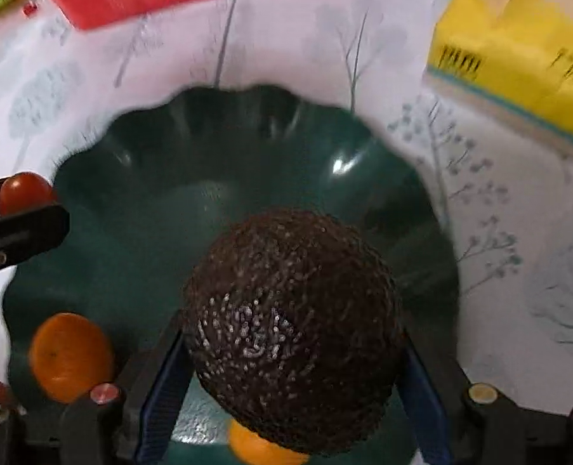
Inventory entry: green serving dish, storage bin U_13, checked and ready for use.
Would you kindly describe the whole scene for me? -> A gripper is holding a dark, rough-skinned round item above a dark green dish with a wavy rim. Some orange, round items are in the dish, and it rests on a pale cloth printed with plants. A yellow item and part of something red can be seen near the top edge.
How far off is the spot at pixel column 77, row 173 from whoever took this picture, in centimeters? -> 20.7 cm
Okay, the spot at pixel column 539, row 366 versus the spot at pixel column 470, row 77: which one's closer to the camera? -> the spot at pixel column 539, row 366
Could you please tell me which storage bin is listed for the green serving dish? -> The green serving dish is listed in storage bin U_13.
how much behind the dark avocado at pixel column 294, row 331 is the spot at pixel column 205, row 216
(Unit: centimeters) -> 11.6 cm
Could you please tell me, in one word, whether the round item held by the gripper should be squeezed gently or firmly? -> Gently
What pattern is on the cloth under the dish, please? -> Printed plants and branches
